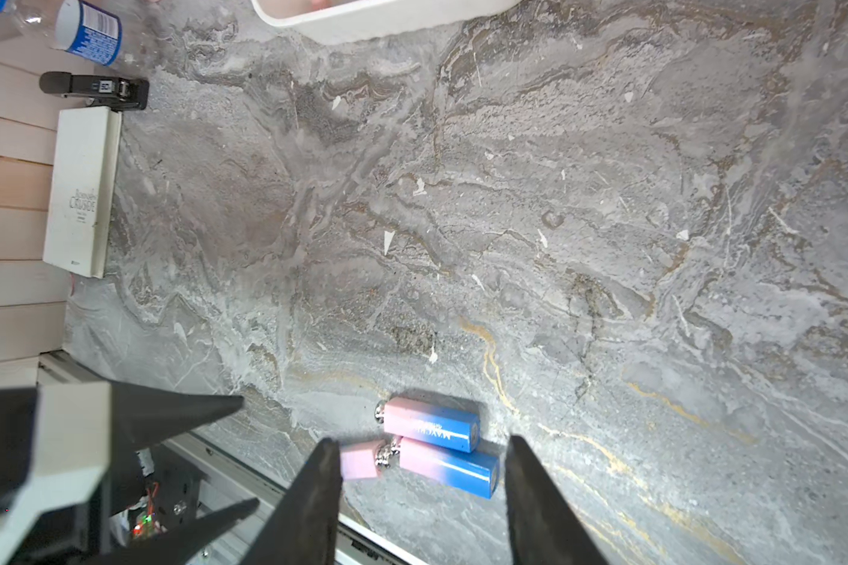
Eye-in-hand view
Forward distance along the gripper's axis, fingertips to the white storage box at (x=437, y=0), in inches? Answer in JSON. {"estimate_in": 10}
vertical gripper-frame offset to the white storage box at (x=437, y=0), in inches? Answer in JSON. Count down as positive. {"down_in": -4}
